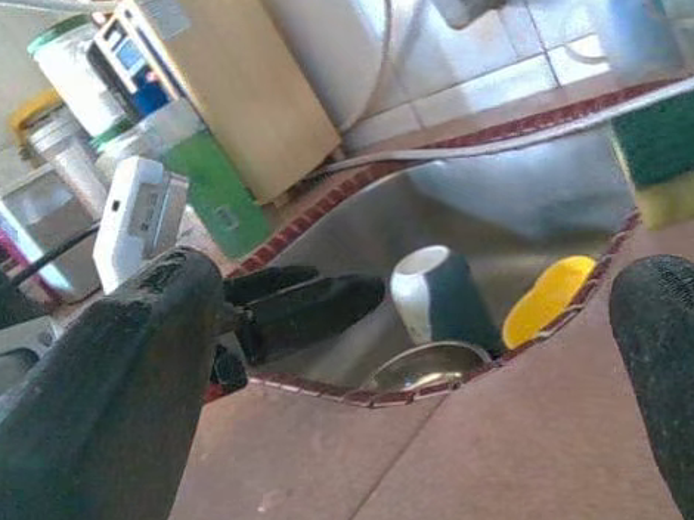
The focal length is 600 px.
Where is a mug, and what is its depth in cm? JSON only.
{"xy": [436, 294], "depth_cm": 52.6}
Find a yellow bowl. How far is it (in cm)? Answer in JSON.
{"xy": [560, 282], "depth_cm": 47.6}
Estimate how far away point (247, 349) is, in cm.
26.5
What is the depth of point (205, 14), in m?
0.678
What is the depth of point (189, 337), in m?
0.084
